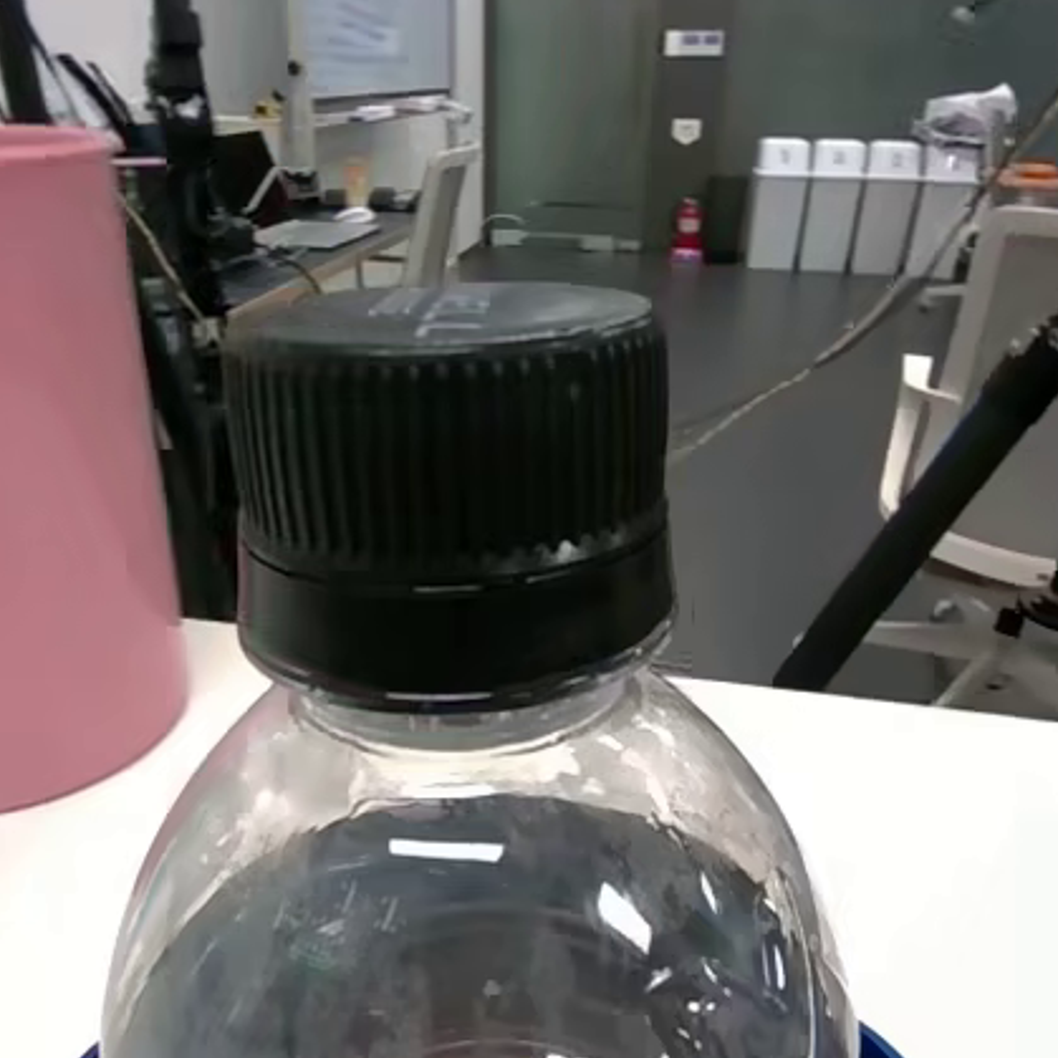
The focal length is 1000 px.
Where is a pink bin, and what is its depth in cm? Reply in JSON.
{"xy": [29, 582], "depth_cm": 33.4}
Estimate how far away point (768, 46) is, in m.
5.51
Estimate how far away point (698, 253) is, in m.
6.06
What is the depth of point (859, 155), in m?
5.44
